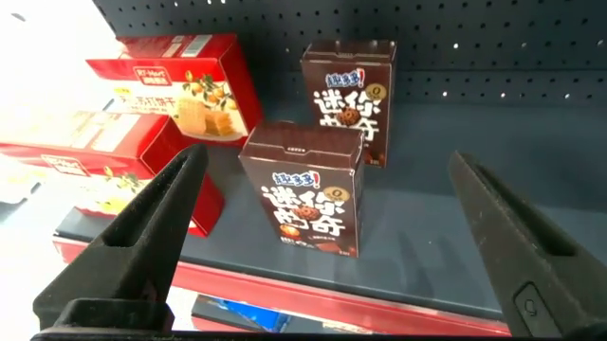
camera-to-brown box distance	24.5 cm
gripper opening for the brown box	8.7 cm
